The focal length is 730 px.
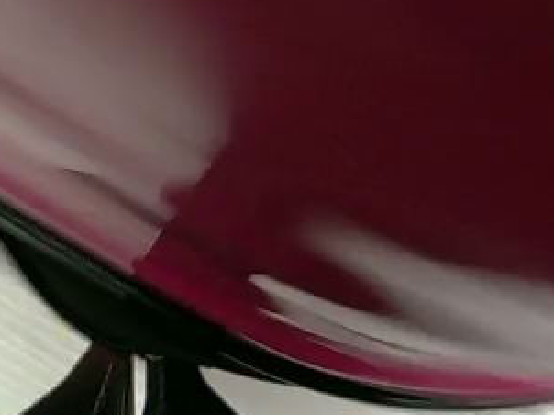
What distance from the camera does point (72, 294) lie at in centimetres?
21.7

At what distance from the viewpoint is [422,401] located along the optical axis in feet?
0.676

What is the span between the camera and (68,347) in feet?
0.700

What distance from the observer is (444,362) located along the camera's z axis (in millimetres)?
212

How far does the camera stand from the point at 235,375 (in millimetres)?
210

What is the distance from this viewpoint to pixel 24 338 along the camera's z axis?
0.704 feet

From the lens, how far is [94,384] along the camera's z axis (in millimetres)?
97
